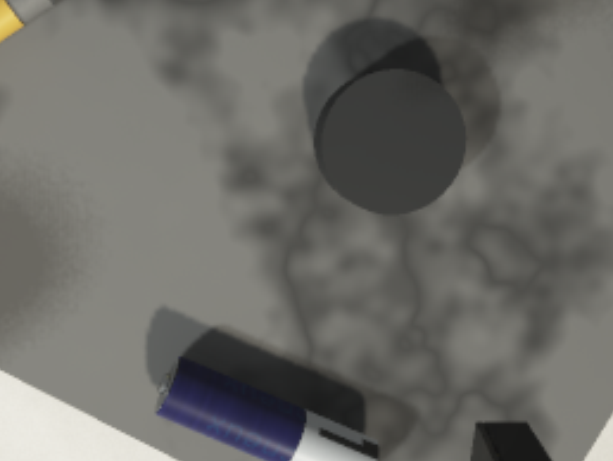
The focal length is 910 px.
- What distance is the battery seen at x=267, y=428 from the camera at? Give it in cm. Round it. Number only.
= 20
- how far apart the cap seen at x=390, y=141 and the battery seen at x=267, y=428
Give it in cm. Round it. Number only.
= 7
- How far do you reckon point x=153, y=34 is from point x=592, y=81? Give it in cm. Round it. Number only.
= 10
- Work out how far point x=279, y=452 is from the camera's viewpoint. Give it in cm. Round it. Number only.
= 20
- What distance is the cap seen at x=390, y=141 from the camera at? Give it in cm. Round it. Number only.
= 20
- Depth of point x=65, y=181 from the viewer? Give it in cm. Round it. Number only.
= 20
- What's the camera depth reading for point x=592, y=81? Give it in cm. Round it. Number only.
= 21
